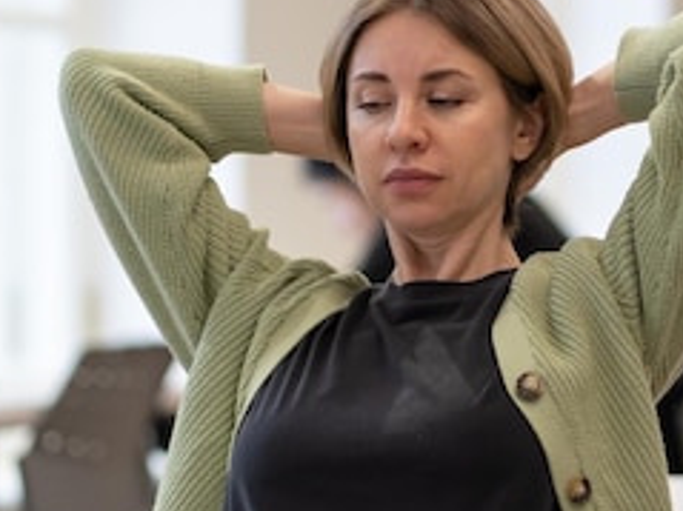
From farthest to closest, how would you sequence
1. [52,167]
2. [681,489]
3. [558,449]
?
[52,167] > [681,489] > [558,449]

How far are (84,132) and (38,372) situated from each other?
13.8 feet

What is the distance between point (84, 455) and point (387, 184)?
9.99 feet

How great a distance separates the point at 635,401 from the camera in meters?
2.41

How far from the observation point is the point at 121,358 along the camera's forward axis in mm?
5372

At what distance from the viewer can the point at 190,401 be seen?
2551 mm

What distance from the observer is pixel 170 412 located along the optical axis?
6.27 m

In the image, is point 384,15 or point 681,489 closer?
point 384,15

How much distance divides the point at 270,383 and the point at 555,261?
283mm

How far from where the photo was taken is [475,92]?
2.46 m

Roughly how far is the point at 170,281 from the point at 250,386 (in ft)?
0.53

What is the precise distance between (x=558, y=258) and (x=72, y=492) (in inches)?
120

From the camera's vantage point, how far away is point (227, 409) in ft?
8.31

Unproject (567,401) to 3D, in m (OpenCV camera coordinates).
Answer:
(0.19, 0.13, 2.36)

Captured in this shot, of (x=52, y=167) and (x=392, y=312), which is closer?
(x=392, y=312)

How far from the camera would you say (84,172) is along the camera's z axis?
2713mm

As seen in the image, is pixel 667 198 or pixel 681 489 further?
pixel 681 489

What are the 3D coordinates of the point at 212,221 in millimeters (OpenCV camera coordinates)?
(-124, -33, 2644)

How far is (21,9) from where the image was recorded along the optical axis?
22.3 ft

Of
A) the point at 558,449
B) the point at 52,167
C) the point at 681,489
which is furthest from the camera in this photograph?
the point at 52,167

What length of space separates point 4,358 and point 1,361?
0.10 ft

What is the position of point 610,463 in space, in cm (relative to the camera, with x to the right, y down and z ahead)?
(23, 18, 237)

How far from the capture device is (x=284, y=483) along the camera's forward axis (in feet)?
7.80
